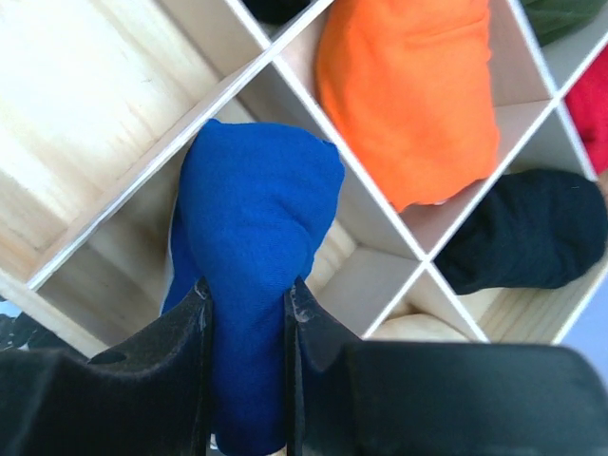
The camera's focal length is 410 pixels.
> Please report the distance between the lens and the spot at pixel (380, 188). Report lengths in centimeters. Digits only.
17.3
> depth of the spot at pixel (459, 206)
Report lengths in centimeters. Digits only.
19.4
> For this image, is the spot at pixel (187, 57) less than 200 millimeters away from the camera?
yes
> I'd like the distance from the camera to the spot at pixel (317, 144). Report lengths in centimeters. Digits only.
13.8
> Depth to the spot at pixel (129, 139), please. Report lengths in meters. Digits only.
0.162
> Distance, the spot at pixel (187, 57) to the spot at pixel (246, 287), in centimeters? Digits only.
10.8
